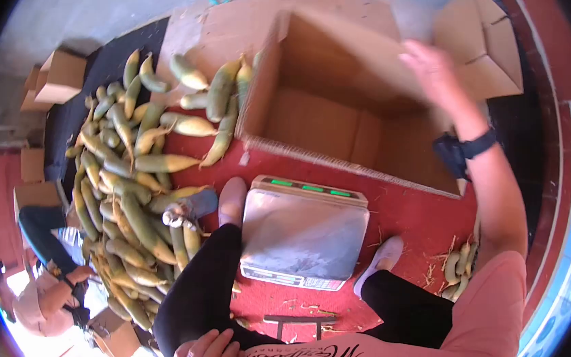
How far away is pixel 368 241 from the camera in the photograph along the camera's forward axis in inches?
24.83

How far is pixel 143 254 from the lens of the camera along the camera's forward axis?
0.514 m

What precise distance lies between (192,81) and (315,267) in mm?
681

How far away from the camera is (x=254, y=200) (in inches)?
21.30

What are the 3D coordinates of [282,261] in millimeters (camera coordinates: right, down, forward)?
(-10, 231, 554)

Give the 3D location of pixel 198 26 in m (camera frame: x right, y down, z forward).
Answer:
(-0.337, -0.579, 0.593)

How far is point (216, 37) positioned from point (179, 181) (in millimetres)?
529

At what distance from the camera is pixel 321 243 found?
1.773 feet

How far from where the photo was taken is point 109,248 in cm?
52.7

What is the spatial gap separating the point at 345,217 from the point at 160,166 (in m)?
0.571

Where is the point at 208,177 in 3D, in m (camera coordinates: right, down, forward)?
(-0.248, -0.003, 0.641)

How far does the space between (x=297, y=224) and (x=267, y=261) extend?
0.141m

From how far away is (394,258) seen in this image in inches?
23.24

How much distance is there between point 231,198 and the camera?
24.03 inches

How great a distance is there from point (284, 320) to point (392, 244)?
0.501m

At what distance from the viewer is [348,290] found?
25.86 inches

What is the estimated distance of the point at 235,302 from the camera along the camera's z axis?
695 mm

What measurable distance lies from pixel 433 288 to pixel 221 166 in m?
1.000
